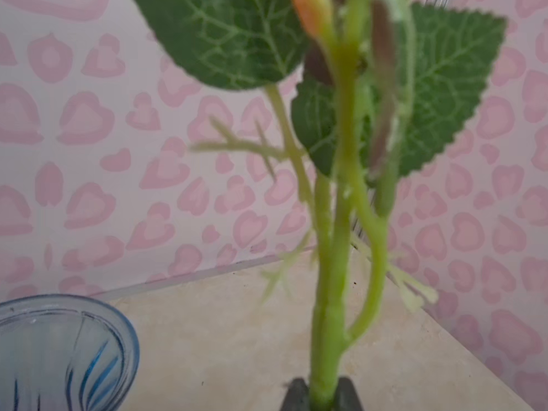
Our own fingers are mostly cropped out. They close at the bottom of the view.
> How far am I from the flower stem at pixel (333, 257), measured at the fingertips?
It's 3.9 cm.
